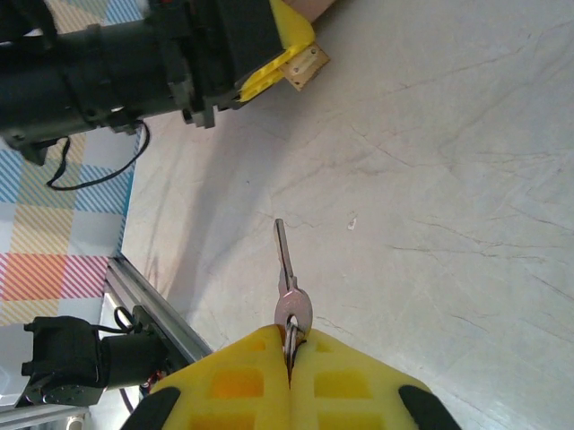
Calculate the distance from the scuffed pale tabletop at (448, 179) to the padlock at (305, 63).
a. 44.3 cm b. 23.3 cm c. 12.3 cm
c
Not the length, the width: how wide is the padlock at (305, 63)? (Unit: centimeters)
1.8 cm
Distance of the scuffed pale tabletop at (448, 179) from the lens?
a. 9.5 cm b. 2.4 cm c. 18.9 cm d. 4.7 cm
c
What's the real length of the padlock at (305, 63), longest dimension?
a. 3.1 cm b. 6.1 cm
a
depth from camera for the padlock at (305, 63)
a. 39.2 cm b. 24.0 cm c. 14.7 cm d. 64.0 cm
b
